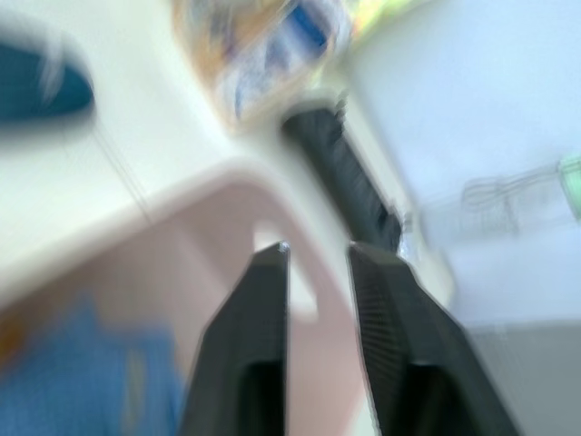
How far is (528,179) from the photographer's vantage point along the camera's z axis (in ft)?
1.324

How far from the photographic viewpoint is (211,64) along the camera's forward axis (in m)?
0.317

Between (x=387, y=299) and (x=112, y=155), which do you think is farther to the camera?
(x=112, y=155)

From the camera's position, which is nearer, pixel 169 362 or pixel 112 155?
pixel 169 362

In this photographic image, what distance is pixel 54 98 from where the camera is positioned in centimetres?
21.5

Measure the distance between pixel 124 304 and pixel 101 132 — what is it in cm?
11.8

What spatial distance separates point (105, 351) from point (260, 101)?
0.225m

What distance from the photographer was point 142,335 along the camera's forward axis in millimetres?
209

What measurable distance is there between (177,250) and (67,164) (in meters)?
0.087

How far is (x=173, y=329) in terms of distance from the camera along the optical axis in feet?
0.752

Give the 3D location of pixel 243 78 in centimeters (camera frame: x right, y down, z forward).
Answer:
(-3.8, -12.2, 30.4)

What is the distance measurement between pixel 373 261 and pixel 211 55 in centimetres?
29.4

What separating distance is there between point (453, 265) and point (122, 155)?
1.775 feet

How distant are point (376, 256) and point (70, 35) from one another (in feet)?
0.869

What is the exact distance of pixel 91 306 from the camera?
0.202 meters

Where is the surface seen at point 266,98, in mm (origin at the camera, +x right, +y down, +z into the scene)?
(-19, -104, 305)

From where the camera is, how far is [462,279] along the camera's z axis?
0.596 meters

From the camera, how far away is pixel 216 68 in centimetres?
31.6

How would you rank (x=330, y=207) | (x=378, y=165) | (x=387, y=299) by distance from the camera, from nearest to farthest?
1. (x=387, y=299)
2. (x=330, y=207)
3. (x=378, y=165)

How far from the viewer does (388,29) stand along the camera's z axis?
0.485m

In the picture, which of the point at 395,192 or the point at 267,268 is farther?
the point at 395,192

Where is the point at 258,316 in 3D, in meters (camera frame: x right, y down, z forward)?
(-0.006, 0.018, 0.066)

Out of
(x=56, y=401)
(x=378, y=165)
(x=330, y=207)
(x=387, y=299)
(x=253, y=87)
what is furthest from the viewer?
(x=378, y=165)
